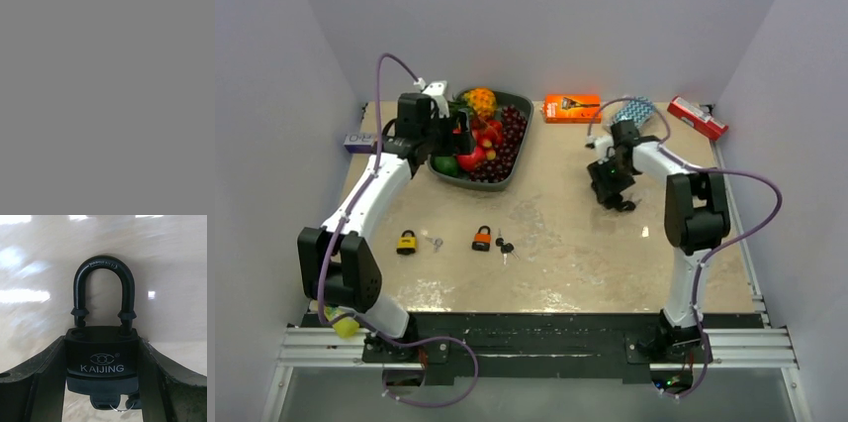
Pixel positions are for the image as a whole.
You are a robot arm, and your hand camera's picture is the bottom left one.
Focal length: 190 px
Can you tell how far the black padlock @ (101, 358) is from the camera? 128 millimetres
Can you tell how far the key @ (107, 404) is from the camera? 152 millimetres
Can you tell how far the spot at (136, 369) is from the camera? 136 millimetres
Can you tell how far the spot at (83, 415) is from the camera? 210 millimetres
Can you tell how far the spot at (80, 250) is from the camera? 119 millimetres
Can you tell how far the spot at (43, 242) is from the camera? 117 millimetres
